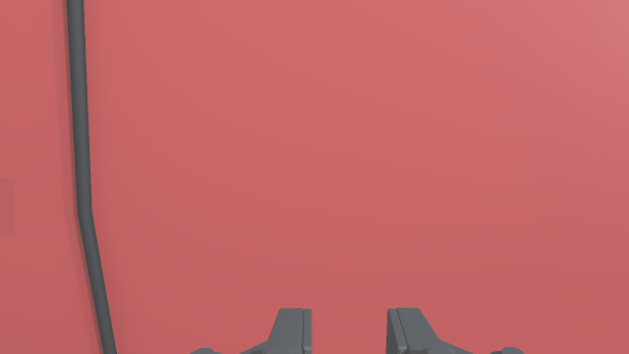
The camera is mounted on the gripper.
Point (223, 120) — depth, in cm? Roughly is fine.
21 cm
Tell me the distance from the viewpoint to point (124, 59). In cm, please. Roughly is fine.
20 cm
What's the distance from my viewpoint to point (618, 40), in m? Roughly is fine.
0.22 m
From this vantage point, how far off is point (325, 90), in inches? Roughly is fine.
8 in
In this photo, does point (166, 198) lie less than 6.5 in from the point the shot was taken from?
No
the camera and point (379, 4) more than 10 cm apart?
Yes
